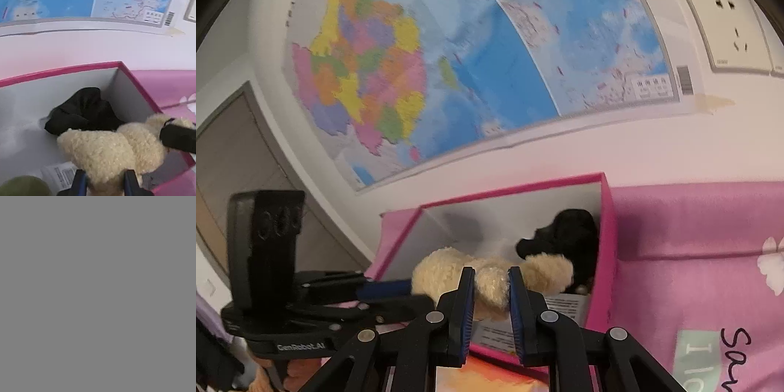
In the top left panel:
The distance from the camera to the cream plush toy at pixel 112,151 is 10.6 cm.
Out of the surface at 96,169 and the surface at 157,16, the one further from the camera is the surface at 157,16.
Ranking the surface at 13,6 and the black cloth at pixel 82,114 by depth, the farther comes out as the black cloth at pixel 82,114.
